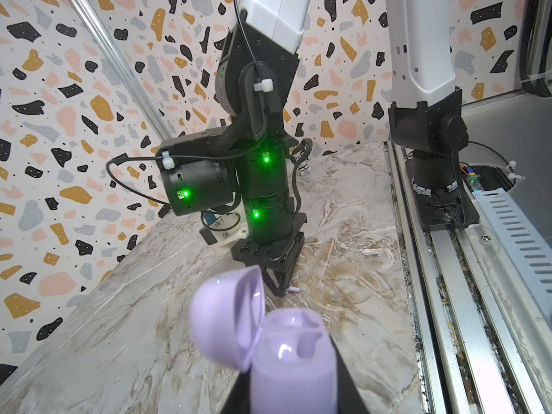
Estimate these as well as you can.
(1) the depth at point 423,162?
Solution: ~35.4 centimetres
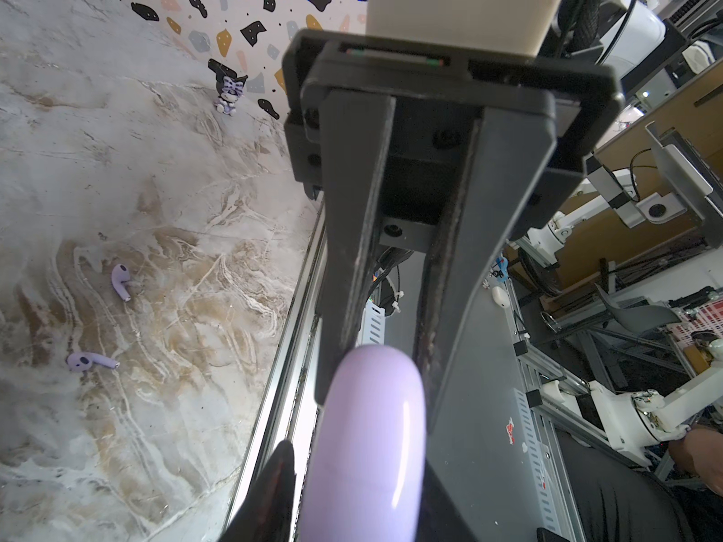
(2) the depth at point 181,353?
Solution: ~28.1 centimetres
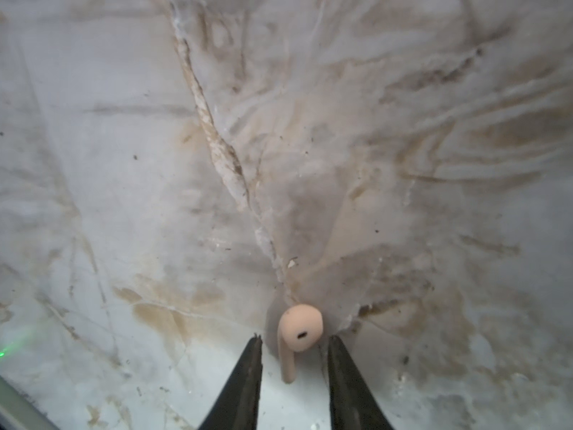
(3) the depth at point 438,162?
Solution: ~8.1 centimetres
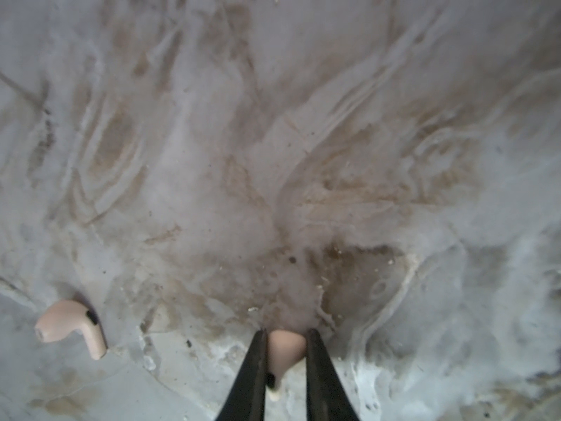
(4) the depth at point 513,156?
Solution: ~6.5 centimetres
